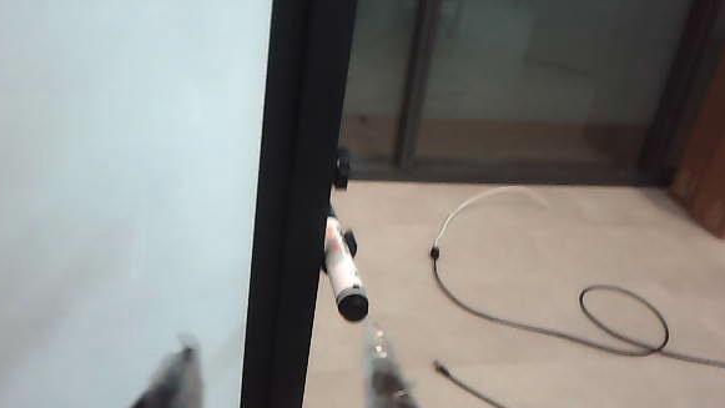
- How far do I shift left or right to line up with the pen at [343, 270]? Round it.
- right by 1 cm
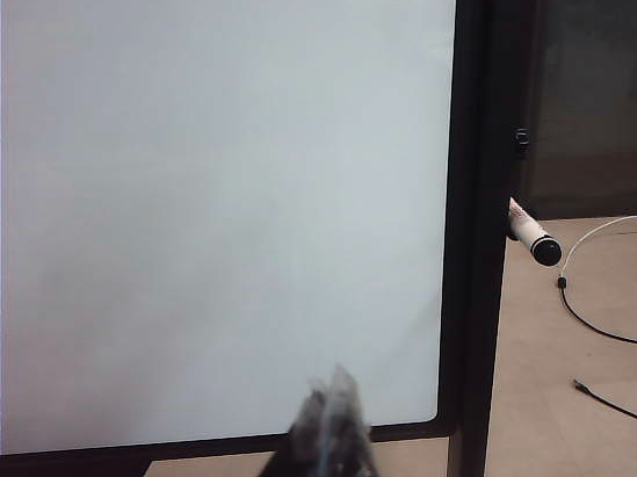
- How far do I shift left or right to line up with the pen at [533, 235]?
Options: left by 9 cm | right by 9 cm
- right by 9 cm
